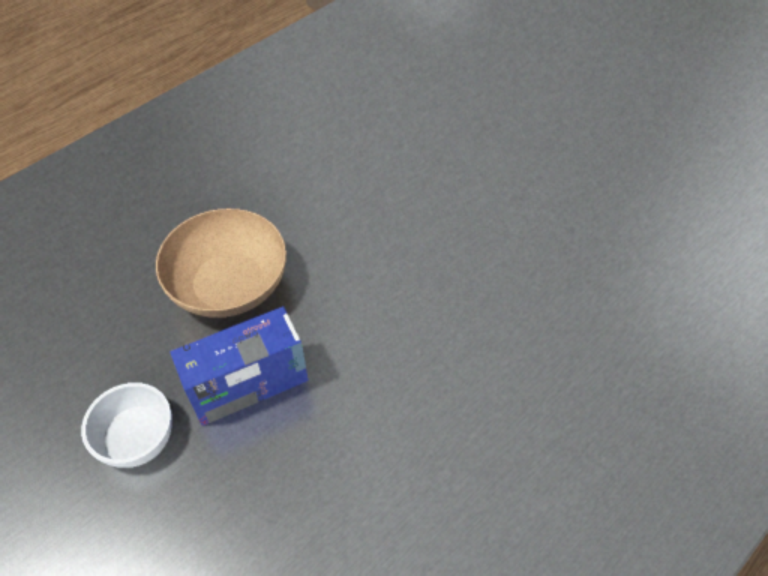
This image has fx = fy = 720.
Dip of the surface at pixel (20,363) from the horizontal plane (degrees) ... 0
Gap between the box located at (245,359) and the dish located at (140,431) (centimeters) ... 1.4
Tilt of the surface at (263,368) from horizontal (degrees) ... 90
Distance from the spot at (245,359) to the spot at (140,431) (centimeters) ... 9.8
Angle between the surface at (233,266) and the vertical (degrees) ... 90
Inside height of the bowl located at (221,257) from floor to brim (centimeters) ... 3.0
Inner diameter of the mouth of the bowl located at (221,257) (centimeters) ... 9.4
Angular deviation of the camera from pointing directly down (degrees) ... 35
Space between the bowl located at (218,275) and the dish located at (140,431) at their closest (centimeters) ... 6.1
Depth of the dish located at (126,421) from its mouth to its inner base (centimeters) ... 2.1
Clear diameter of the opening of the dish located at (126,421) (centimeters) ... 5.3
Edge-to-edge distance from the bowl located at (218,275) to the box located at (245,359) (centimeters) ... 2.8
